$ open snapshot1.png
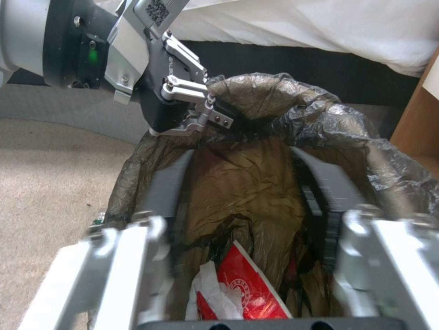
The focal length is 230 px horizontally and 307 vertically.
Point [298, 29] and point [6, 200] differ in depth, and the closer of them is point [298, 29].
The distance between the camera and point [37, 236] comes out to five hundred eighty-six millimetres.
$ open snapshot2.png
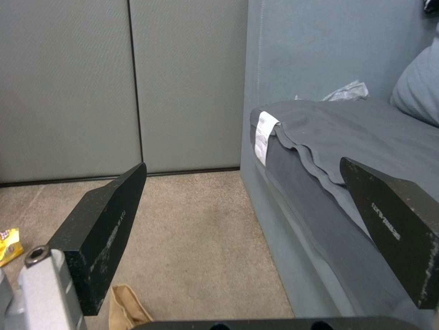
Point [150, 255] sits six hundred forty-seven millimetres from the camera.
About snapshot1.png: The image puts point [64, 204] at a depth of six hundred forty-six millimetres.
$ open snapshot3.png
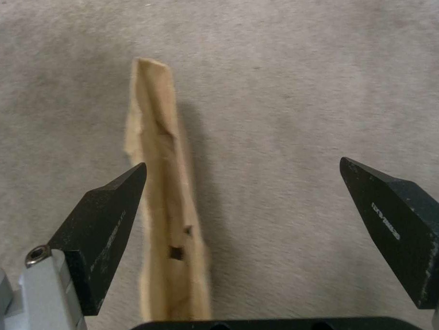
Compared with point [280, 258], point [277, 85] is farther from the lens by seventy-seven millimetres.
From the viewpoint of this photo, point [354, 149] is two hundred sixty-two millimetres away.
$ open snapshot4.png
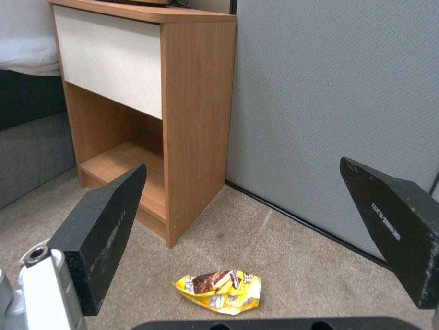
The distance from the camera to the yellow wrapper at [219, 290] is five hundred eight millimetres.
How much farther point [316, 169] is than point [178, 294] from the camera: one hundred thirty-seven millimetres.
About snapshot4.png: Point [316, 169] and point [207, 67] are three hundred seventy-three millimetres apart.
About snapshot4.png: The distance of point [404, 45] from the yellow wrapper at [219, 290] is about five hundred fifty-seven millimetres.
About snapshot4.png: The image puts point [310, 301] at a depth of five hundred thirty-eight millimetres.
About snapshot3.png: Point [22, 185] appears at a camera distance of two hundred fifty-seven millimetres.
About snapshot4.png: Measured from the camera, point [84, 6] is five hundred one millimetres away.
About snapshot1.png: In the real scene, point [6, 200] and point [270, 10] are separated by seven hundred sixty-nine millimetres, point to point.
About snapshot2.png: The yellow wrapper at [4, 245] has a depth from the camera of six hundred eleven millimetres.
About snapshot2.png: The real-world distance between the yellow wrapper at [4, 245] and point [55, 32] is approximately four hundred eighty-five millimetres.
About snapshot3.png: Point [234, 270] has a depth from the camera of two hundred twenty millimetres.
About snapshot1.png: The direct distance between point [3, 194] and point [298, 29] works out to eight hundred thirty-five millimetres.
